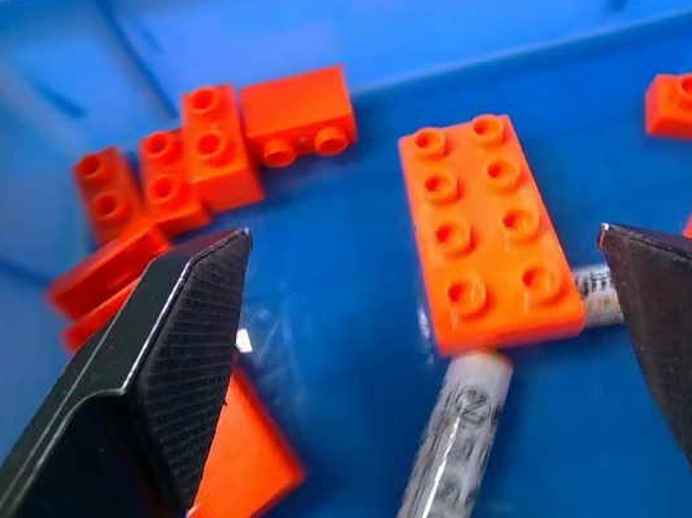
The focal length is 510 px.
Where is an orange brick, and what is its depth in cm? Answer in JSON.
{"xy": [488, 231], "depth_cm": 12.9}
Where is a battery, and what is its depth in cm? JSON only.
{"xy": [462, 439], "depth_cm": 11.1}
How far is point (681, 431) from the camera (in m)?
0.08
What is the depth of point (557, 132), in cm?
16.2
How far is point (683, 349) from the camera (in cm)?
7.5
